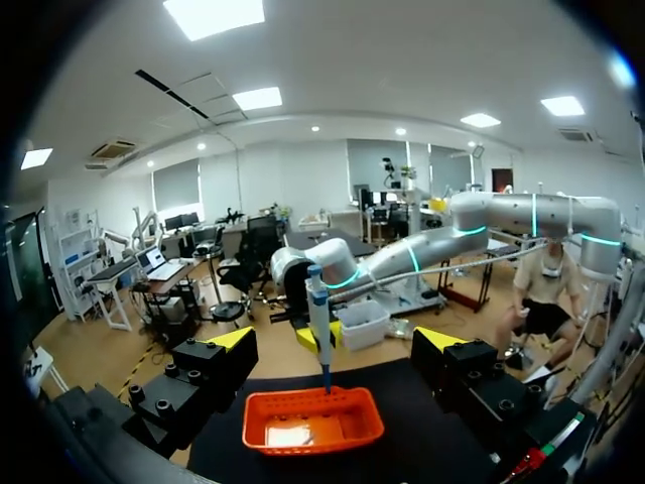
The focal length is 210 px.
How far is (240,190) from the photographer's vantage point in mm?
4582

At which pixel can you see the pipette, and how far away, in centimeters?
(319,323), 26.1 centimeters

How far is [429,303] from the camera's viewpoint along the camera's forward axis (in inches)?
82.24

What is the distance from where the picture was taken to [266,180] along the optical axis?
4616 millimetres

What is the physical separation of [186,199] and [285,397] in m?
5.59

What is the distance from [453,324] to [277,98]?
10.983 ft

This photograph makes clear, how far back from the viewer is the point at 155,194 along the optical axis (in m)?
4.11

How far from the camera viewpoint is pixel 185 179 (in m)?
4.22

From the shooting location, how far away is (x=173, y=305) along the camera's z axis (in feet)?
6.02

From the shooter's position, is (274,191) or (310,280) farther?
(274,191)

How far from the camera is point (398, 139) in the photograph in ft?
15.39

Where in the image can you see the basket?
[313,437]

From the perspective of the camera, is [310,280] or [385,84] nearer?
[310,280]

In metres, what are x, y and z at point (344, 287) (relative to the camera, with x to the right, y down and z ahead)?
(0.027, 0.089, 0.530)

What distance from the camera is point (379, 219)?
4.50 m

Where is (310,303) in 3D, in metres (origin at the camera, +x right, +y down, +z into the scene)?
(-0.028, 0.063, 0.262)

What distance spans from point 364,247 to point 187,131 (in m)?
3.45

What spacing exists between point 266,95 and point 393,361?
2895 millimetres

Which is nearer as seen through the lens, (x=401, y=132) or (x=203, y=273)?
(x=203, y=273)
